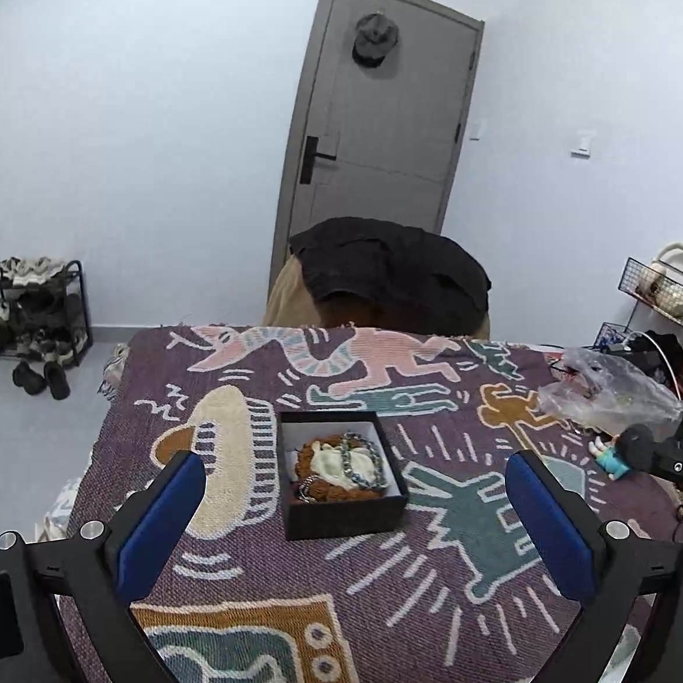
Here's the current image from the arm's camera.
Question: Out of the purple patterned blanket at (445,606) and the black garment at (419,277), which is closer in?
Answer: the purple patterned blanket

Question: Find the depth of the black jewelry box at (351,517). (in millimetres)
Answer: 285 millimetres

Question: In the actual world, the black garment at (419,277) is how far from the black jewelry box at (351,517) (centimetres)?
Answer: 63.3 centimetres

